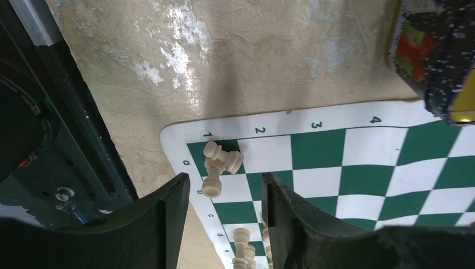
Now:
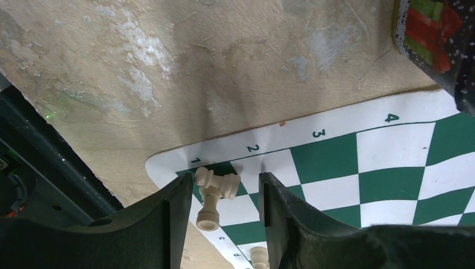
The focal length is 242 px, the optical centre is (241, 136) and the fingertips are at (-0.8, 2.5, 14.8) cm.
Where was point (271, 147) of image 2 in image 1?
[275, 131]
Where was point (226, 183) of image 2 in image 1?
[231, 158]
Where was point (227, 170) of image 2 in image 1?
[233, 147]
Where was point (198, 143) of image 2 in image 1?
[213, 119]
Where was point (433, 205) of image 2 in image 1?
[397, 204]
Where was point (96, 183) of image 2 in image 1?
[109, 145]
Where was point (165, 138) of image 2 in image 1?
[186, 110]
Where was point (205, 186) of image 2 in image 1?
[213, 158]
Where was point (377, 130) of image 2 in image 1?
[363, 129]
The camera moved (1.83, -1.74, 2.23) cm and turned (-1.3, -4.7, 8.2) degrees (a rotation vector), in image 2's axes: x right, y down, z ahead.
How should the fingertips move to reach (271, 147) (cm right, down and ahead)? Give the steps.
In image 1: (275, 131)
Lens distortion: small
Without the rotation = (275, 131) rotated by (1.3, 4.7, -8.2) degrees = (294, 119)
Shift in y = 119 − 147 = -28 px
Pixels from centre = 119 − 136 = -17 px
Depth = (focal length × move down − pixels from centre × move ahead) / shift = (242 × (-1.74) − (-17) × 2.23) / (-28) = (-421.08 − (-37.91)) / (-28) = -383.17 / (-28) = 13.7 cm
Right of the camera = (x − centre x) × depth / focal length = (271 − 241) × 13.7 / 242 = 1.7 cm
Down from the camera = (y − centre y) × depth / focal length = (147 − 136) × 13.7 / 242 = 0.6 cm
Offset = (right, down, depth) − fingertips = (1.7, 0.6, 13.7) − (-0.8, 2.5, 14.8) = (2.5, -1.9, -1.1) cm
Between the fingers? no
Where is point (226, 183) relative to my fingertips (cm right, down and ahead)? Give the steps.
In image 1: (231, 158)
Lens distortion: small
Without the rotation = (231, 158) rotated by (1.3, 4.7, -8.2) degrees = (254, 152)
Shift in y = 152 − 183 = -31 px
Pixels from centre = 152 − 136 = 16 px
Depth = (focal length × move down − pixels from centre × move ahead) / shift = (242 × (-1.74) − 16 × 2.23) / (-31) = (-421.08 − 35.68) / (-31) = -456.76 / (-31) = 14.7 cm
Right of the camera = (x − centre x) × depth / focal length = (226 − 241) × 14.7 / 242 = -0.9 cm
Down from the camera = (y − centre y) × depth / focal length = (183 − 136) × 14.7 / 242 = 2.9 cm
Offset = (right, down, depth) − fingertips = (-0.9, 2.9, 14.7) − (-0.8, 2.5, 14.8) = (-0.1, 0.4, -0.1) cm
Between the fingers? yes
